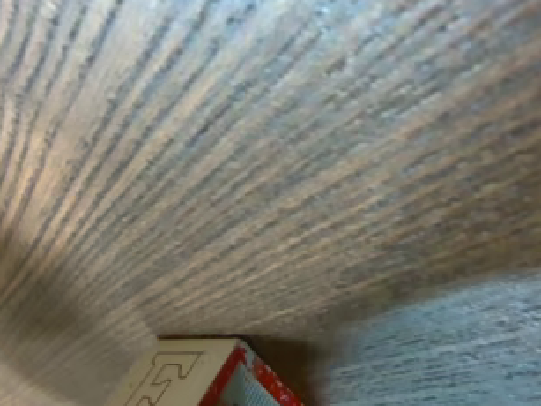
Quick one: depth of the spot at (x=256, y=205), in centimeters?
7.9 centimetres.
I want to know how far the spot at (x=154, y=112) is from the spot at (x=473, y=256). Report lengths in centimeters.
About 4.4 centimetres.
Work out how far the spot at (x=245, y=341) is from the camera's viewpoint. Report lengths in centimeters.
It's 10.8 centimetres away.
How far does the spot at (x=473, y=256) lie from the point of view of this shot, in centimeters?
It's 6.7 centimetres away.
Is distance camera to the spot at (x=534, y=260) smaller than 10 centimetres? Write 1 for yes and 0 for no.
1
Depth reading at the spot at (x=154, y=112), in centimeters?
I'd say 7.6 centimetres.
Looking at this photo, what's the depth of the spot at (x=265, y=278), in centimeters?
Looks like 9.0 centimetres.
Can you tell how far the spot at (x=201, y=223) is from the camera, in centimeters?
8.8 centimetres or so.
